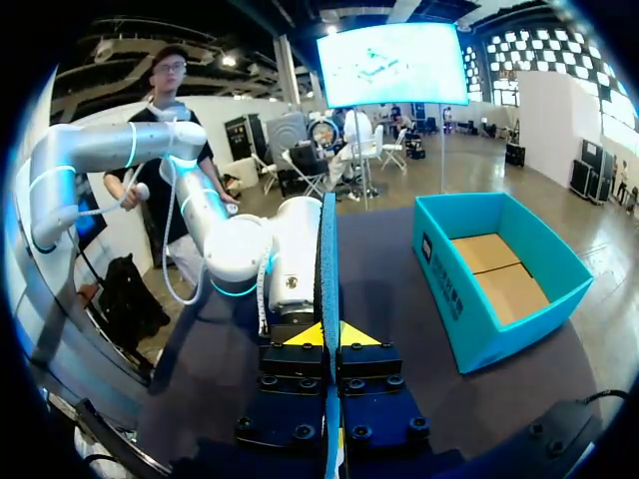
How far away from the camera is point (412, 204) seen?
8.119 feet

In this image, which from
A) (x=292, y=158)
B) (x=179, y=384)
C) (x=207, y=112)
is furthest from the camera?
(x=207, y=112)

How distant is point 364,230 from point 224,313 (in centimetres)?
46.9

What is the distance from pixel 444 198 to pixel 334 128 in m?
2.716

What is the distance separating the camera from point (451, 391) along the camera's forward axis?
0.755ft

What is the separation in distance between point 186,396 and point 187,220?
0.377 m

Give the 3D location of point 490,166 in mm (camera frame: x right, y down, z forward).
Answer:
(3405, -1721, 3384)

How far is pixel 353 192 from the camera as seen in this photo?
2.930m

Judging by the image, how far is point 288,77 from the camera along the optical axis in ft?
14.148

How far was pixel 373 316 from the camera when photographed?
38.7 centimetres

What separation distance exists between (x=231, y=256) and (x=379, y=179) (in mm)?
3451

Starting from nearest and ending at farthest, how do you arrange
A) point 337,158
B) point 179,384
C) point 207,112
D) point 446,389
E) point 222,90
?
point 446,389
point 179,384
point 337,158
point 207,112
point 222,90

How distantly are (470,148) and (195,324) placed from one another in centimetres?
620.3

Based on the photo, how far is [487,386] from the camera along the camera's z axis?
0.212 metres

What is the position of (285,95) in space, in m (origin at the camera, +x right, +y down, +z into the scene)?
(-1.359, -4.200, 4.676)

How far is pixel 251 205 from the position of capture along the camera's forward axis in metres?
3.290

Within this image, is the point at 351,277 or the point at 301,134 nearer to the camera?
the point at 351,277

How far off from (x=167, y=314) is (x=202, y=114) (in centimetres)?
408.0

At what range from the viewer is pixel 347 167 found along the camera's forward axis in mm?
2877

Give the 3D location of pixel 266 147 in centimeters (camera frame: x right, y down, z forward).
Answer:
(-163.9, -238.4, 452.4)

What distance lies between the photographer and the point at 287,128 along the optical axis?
8.496 feet

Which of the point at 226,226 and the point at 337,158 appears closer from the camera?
the point at 226,226

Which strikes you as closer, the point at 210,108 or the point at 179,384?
the point at 179,384
